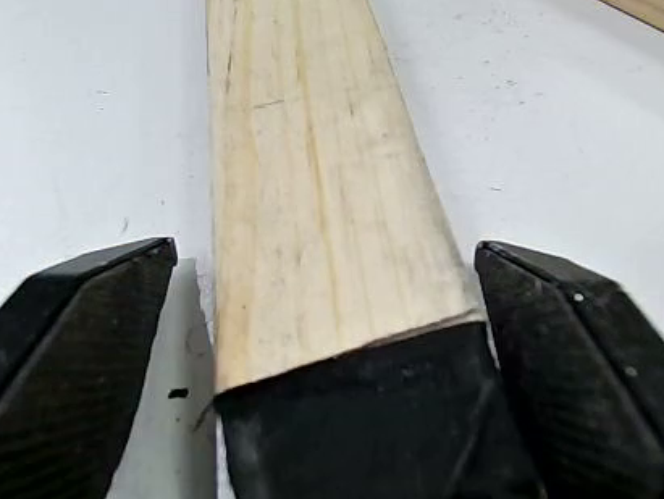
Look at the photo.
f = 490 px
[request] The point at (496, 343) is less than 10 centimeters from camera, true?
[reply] yep
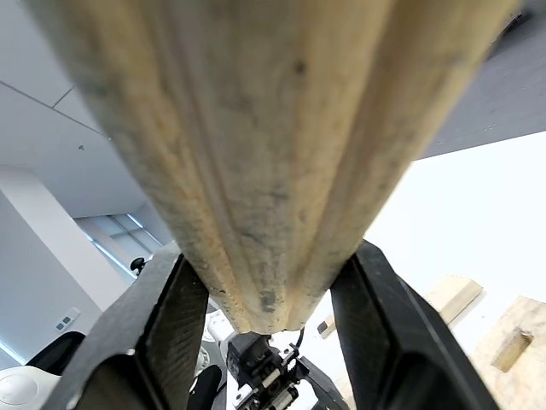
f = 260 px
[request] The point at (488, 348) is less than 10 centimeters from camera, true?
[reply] nope
